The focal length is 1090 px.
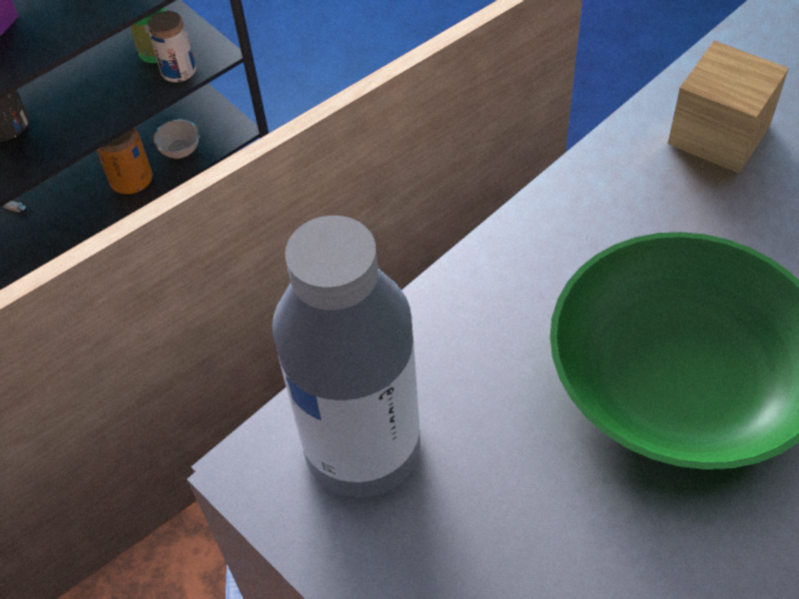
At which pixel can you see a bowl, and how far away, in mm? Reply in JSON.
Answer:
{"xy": [683, 349], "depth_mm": 483}

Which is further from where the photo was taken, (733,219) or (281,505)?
(733,219)

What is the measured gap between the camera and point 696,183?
0.544 metres

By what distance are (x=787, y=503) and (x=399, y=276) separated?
103.7cm

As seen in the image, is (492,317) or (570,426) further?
(492,317)

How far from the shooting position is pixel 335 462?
1.411ft

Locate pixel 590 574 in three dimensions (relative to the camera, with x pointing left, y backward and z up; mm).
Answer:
(-76, -430, -109)

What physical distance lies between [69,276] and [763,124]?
0.722 m

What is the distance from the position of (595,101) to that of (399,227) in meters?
1.063

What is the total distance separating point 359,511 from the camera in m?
0.450

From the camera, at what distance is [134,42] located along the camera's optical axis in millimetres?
1911

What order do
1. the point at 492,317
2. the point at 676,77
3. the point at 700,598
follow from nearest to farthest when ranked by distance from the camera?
the point at 700,598 < the point at 492,317 < the point at 676,77

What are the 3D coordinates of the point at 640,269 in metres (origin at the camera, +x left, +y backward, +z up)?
(-0.110, -0.496, 0.014)

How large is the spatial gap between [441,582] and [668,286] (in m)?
0.173

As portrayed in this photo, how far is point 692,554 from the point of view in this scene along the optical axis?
1.418ft

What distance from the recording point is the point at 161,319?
1.192m

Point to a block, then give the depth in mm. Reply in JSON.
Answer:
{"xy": [726, 106], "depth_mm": 520}

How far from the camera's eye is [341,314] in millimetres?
364

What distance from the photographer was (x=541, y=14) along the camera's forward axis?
1286mm
